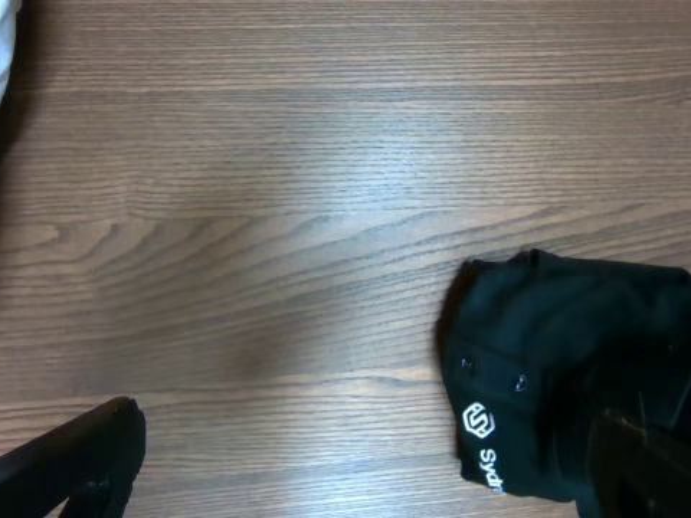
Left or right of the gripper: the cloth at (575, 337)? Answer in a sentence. To line up with the cloth at (575, 337), the gripper must shift right.
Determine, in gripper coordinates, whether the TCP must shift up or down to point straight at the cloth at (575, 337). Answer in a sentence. In gripper coordinates, the vertical direction toward the cloth at (575, 337) is down.
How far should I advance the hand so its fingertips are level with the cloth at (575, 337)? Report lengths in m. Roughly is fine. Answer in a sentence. Moving straight along its axis, the tool tip reaches the level of the cloth at (575, 337) after 0.22m.
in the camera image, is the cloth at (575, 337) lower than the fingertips No.
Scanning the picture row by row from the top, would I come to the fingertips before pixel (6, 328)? No.
